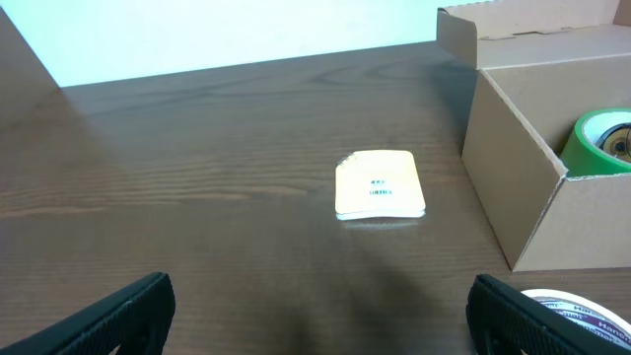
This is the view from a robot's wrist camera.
- If this photo were mirrored left to right, would the green roll at (598, 133) end up on the right half?
= no
- To centre the box at (546, 47), which direction would be counterproductive to pan, right or left?
= left
